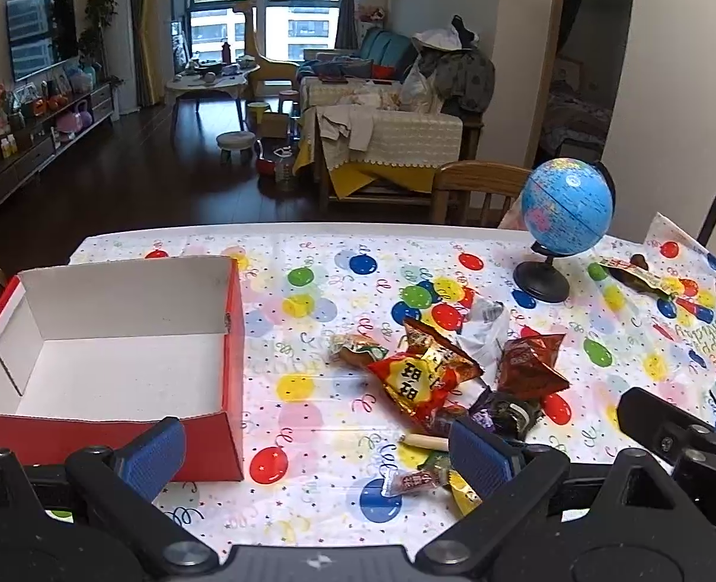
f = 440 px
Query: For this image, determine the depth of the surface at 508,301. In meters, please.
Result: The depth of the surface at 508,301 is 0.6 m.
Query: closer one? the surface at 501,33 / the surface at 67,6
Result: Of the surface at 501,33 and the surface at 67,6, the shallower in depth is the surface at 501,33.
Query: At what distance from the camera does the surface at 615,267 appear, in meters?
Result: The surface at 615,267 appears at a camera distance of 0.7 m.
Query: What's the camera's distance to the surface at 0,56, in meters?
Result: The surface at 0,56 is at a depth of 2.1 m.
